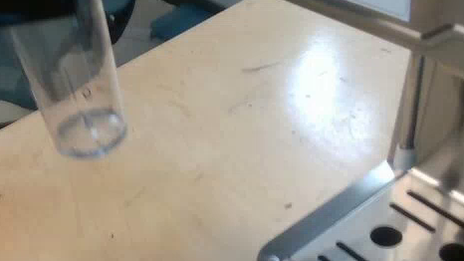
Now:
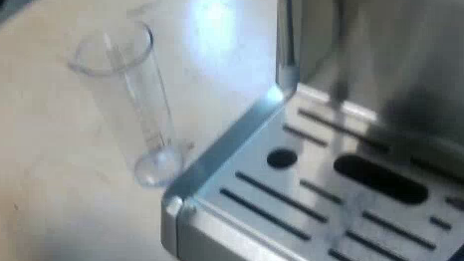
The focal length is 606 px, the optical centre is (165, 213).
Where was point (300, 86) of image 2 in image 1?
[414, 168]
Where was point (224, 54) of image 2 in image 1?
[334, 122]
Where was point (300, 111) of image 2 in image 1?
[409, 191]
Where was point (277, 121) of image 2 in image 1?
[385, 198]
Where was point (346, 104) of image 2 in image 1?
[455, 191]
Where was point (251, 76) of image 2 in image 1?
[359, 148]
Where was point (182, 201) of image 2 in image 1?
[279, 260]
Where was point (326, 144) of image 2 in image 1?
[433, 230]
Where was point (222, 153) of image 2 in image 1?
[325, 221]
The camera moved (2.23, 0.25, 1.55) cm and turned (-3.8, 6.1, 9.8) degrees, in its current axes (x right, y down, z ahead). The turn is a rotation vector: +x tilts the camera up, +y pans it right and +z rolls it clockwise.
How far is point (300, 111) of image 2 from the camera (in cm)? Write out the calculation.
Match in image 1: (409, 191)
Lens distortion: small
Without the rotation = (409, 191) rotated by (3.8, -6.1, -9.8) degrees = (328, 118)
Disparity in x = 328 - 300 = 28 px
Pixels from centre = 328 - 165 = 163 px
Depth = (focal length * move right - pixels from centre * move ahead) / disparity = (606 * 2.23 - 163 * 1.55) / 28 = (1351.38 - 252.65) / 28 = 1098.73 / 28 = 39.2 cm
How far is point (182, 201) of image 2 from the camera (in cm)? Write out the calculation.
Match in image 1: (279, 260)
Lens distortion: small
Without the rotation = (279, 260) rotated by (3.8, -6.1, -9.8) degrees = (216, 205)
Disparity in x = 216 - 182 = 34 px
Pixels from centre = 216 - 165 = 51 px
Depth = (focal length * move right - pixels from centre * move ahead) / disparity = (606 * 2.23 - 51 * 1.55) / 34 = (1351.38 - 79.05) / 34 = 1272.33 / 34 = 37.4 cm
